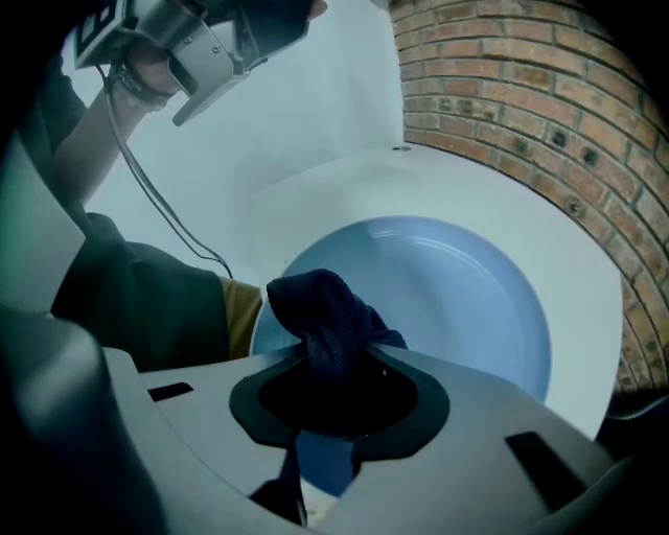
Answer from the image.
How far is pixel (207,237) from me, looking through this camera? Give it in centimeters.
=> 46.7 cm.
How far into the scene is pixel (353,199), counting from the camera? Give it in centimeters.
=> 27.8 cm.
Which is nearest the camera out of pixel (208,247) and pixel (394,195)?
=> Pixel (394,195).
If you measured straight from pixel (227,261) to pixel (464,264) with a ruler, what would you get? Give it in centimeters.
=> 70.6 cm.
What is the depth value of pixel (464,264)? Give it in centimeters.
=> 13.9 cm.
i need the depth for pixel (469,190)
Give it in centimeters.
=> 23.5 cm.
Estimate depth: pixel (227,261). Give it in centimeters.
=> 55.2 cm.
